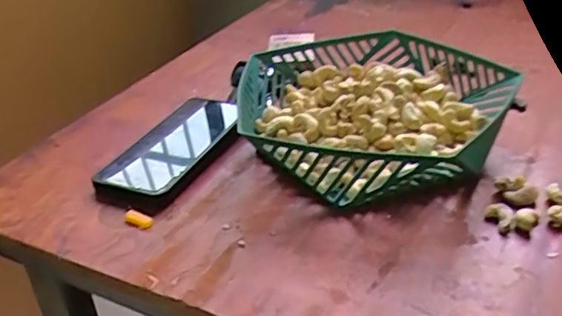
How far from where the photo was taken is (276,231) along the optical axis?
414 mm

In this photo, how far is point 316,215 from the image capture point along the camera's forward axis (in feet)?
1.403

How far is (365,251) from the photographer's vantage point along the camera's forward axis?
1.288 ft

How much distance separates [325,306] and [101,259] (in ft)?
0.552

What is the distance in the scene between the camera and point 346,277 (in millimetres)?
374

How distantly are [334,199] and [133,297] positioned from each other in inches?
6.35

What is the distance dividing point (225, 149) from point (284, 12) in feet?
1.181

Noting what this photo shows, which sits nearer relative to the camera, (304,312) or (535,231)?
(304,312)

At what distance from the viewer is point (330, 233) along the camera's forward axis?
412mm

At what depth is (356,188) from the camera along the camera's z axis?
412 millimetres

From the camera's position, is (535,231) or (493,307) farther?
(535,231)

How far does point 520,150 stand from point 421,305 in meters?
0.191

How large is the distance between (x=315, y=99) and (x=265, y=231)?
5.54 inches

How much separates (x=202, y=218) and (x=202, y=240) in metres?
0.026

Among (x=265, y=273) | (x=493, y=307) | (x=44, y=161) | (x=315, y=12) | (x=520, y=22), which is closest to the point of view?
(x=493, y=307)

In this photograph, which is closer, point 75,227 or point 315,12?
point 75,227

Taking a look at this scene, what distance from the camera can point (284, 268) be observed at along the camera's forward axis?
0.383 metres

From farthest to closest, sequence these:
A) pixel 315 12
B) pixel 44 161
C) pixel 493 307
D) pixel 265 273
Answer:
pixel 315 12 → pixel 44 161 → pixel 265 273 → pixel 493 307

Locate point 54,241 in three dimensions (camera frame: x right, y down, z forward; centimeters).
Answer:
(-17.3, 6.4, 43.0)

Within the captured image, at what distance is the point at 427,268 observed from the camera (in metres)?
0.375

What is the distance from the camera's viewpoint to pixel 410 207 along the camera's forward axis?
425mm

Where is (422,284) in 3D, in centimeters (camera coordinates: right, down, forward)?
(9.2, 8.2, 36.5)

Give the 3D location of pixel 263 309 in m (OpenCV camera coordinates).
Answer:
(-0.011, 0.096, 0.356)
